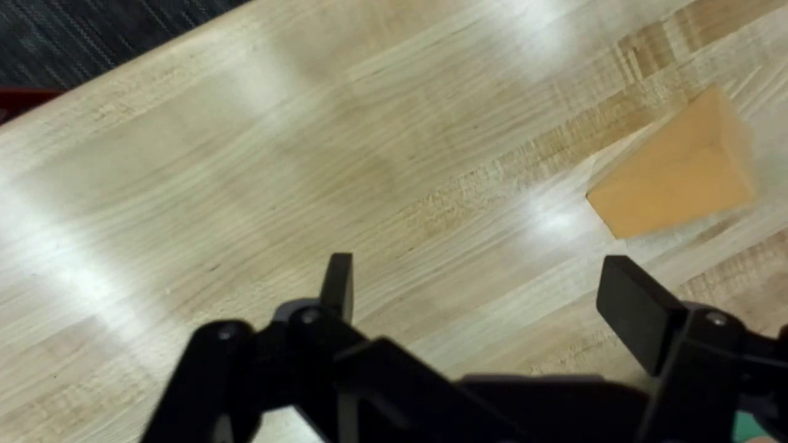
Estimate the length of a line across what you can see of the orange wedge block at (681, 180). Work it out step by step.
Physical size: about 5.9 cm
Edges: (646, 134), (707, 215)
Apparent size = sqrt((707 - 646)^2 + (215 - 134)^2) = 101 px
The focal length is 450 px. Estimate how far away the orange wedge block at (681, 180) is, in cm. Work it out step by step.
Depth = focal length * physical size / apparent size = 450 * 5.9 / 101 = 26.3 cm
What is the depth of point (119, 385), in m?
0.268
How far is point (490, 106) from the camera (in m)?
0.268
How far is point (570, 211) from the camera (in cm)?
28.6
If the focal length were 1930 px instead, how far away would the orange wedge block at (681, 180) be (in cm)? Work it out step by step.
Depth = focal length * physical size / apparent size = 1930 * 5.9 / 101 = 112.7 cm
